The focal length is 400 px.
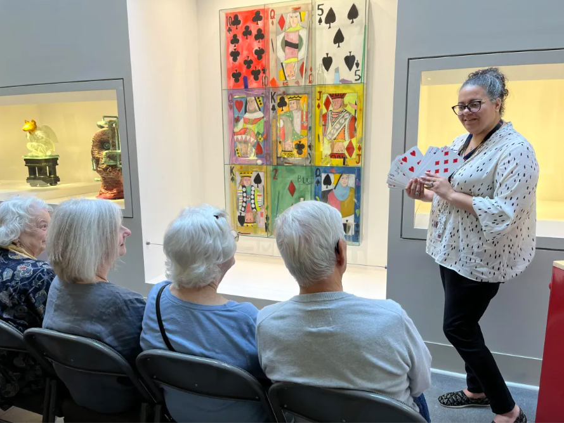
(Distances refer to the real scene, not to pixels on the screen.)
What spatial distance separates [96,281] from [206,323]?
501 millimetres

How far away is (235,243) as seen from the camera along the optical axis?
4.86ft

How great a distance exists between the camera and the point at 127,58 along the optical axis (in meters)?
3.18

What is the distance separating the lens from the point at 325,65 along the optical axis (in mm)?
3297

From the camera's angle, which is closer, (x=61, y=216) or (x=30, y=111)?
(x=61, y=216)

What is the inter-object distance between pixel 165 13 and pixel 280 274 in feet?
8.26

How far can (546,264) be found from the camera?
7.59ft

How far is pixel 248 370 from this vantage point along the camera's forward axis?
1302 mm

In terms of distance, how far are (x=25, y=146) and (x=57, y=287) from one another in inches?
143

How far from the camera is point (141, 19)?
10.7 feet

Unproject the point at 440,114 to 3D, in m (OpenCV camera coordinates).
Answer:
(1.06, -0.65, 2.68)

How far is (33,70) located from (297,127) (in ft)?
7.76

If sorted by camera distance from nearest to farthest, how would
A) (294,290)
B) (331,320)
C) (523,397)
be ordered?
1. (331,320)
2. (523,397)
3. (294,290)

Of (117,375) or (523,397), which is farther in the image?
(523,397)

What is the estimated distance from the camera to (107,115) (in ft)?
11.9

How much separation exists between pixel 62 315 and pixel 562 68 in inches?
109

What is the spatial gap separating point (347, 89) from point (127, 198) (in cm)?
204

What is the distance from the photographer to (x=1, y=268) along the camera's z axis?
1.68 m

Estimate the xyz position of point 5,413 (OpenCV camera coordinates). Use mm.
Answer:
(-1532, 1117, 2223)

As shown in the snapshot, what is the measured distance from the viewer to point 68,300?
1.45m

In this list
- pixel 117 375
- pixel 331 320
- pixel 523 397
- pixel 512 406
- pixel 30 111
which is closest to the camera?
pixel 331 320

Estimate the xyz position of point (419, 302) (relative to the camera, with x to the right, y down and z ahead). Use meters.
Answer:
(0.89, 0.59, 2.61)

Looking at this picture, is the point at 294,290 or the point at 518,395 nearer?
the point at 518,395
